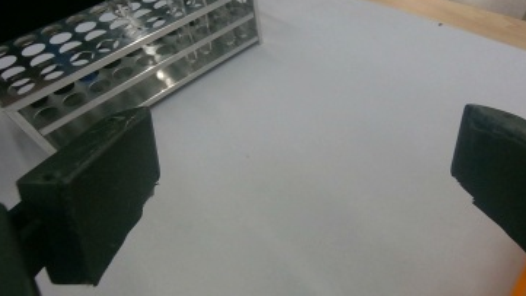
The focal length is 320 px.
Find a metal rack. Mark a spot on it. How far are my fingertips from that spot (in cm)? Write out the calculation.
Where the fingertips would meet: pixel (307, 139), depth ≈ 11.2 cm
Metal rack: pixel (82, 70), depth ≈ 25.1 cm
Forward = object depth − fingertip depth = 25.1 − 11.2 = 13.9 cm
Right of the fingertips ≈ -16.8 cm
Down from the fingertips ≈ -4.6 cm
Distance = √(forward² + right² + down²) = √(13.9² + (-16.8)² + (-4.6)²) = 22.3 cm
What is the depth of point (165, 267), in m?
0.210
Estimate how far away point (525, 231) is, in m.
0.069
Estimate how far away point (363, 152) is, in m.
0.260
